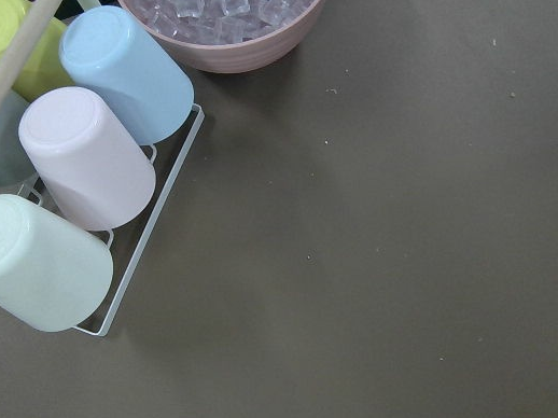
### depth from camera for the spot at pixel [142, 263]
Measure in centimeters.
44.3 cm

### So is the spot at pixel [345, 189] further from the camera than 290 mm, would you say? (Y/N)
Y

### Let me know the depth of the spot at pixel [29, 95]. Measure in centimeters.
37.8 cm

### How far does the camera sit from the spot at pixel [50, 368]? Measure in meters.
0.419 m

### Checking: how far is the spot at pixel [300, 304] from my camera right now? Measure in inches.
16.7 in

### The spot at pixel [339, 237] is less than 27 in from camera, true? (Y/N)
Y

